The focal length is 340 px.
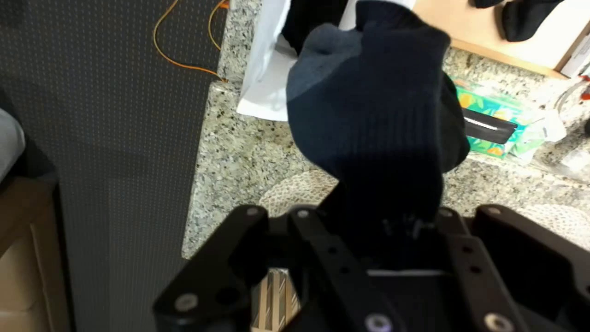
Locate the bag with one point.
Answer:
(262,87)

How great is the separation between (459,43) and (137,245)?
2.15 m

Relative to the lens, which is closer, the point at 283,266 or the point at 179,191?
the point at 283,266

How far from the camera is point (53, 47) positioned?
1466 mm

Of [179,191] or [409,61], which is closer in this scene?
[409,61]

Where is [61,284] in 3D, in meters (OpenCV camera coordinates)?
(-1.499, 0.753, 2.155)

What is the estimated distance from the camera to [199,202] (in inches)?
30.67

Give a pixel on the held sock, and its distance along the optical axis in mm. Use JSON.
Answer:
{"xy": [368, 92], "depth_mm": 121}

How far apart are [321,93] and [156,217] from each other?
6.994ft

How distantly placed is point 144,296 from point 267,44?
8.518 ft

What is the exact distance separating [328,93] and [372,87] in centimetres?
1.7

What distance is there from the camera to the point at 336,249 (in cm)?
9.8

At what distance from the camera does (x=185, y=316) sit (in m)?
0.08

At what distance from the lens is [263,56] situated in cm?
39.4

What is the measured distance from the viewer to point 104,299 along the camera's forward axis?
248.4 centimetres

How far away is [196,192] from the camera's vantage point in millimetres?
761

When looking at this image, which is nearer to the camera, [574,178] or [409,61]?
[409,61]

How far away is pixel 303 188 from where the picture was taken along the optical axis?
759 millimetres

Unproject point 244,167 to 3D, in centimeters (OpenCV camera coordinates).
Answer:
(-11.2, 0.1, 72.5)
